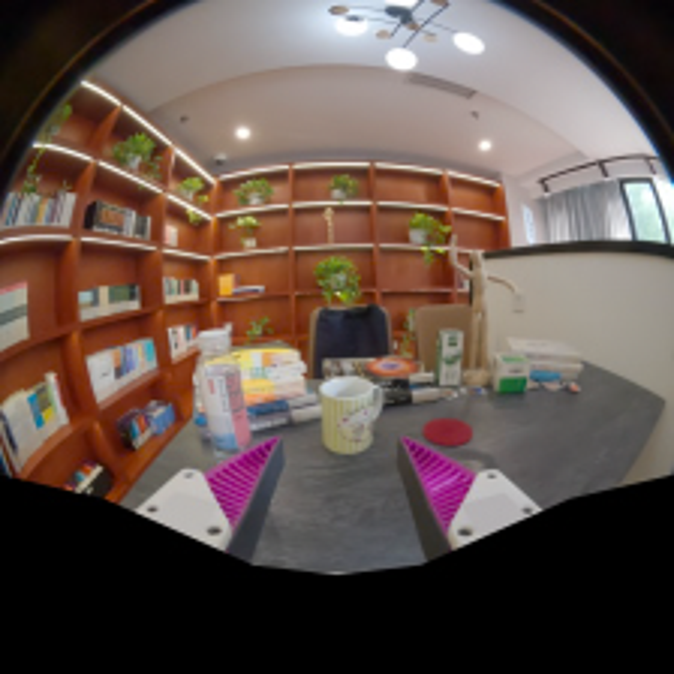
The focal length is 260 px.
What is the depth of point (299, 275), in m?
2.539
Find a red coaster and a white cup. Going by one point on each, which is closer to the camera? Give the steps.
Red coaster: at (440, 431), depth ≈ 41.4 cm
White cup: at (353, 404), depth ≈ 35.0 cm
Depths: 35.0 < 41.4
Answer: white cup
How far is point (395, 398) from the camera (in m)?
0.522
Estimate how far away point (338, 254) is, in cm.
249.1
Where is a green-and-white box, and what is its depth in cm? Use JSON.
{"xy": [449, 341], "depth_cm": 50.0}
